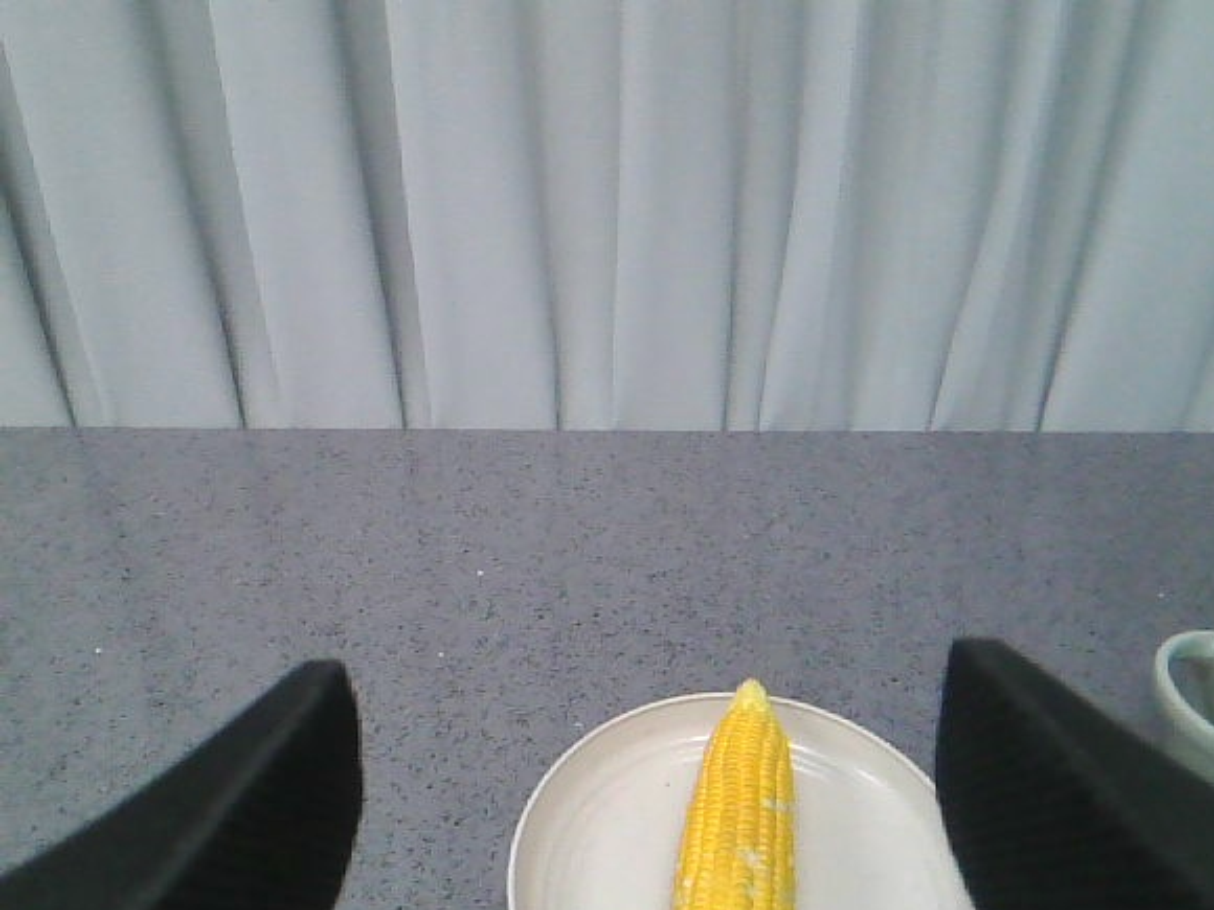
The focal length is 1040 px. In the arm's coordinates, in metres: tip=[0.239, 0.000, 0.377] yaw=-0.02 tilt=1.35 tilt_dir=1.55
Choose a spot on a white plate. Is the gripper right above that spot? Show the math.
White plate: at (610, 856)
Spot straight below the gripper: below the image
Offset right in the image ≈ -0.011 m
Offset up in the image ≈ 0.199 m
Image right, in the arm's axes = (cos(yaw), sin(yaw)) = (cos(-0.02), sin(-0.02)) = (1.000, -0.020)
Image up, in the arm's axes = (-sin(yaw), cos(yaw)) = (0.020, 1.000)
Move = offset right · image right + offset up · image up = -0.011 · (1.000, -0.020) + 0.199 · (0.020, 1.000) = (-0.007, 0.199) m
New position = tip + move = (0.239, 0.000) + (-0.007, 0.199) = (0.232, 0.199) m
Distance to move = √((-0.007)² + 0.199²) = 0.199 m
Lined up (within 0.02 m)? 0.199 ≥ 0.02, so no
